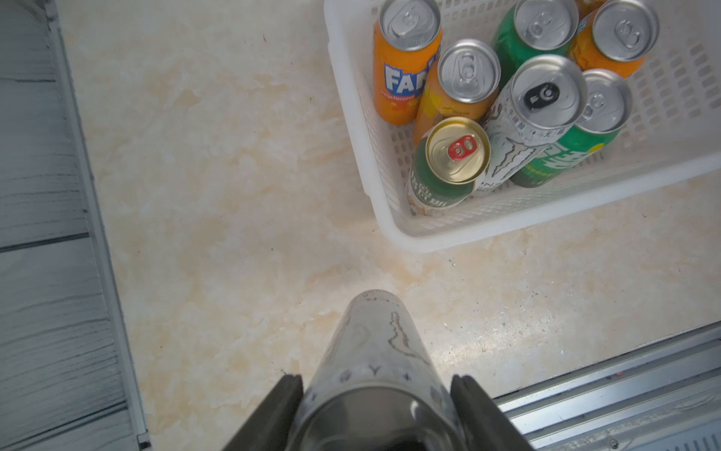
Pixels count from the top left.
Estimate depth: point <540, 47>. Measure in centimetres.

Roughly 21.4 cm

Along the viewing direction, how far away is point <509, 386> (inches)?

Roughly 12.0 in

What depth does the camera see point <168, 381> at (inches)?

Roughly 12.7 in

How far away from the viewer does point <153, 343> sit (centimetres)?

Roughly 32.6 cm

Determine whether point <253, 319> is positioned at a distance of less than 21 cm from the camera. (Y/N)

N

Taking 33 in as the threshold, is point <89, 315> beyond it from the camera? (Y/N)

N

